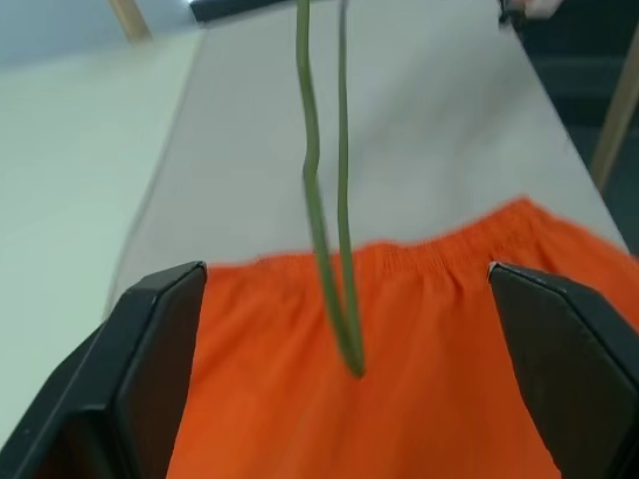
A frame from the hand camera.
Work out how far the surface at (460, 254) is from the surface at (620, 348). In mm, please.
238 millimeters
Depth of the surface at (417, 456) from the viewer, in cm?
23.6 centimeters
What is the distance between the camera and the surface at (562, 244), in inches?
11.3 inches
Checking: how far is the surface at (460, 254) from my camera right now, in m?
0.302 meters
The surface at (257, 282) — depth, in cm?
31.3 centimeters
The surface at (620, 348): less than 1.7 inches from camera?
nope
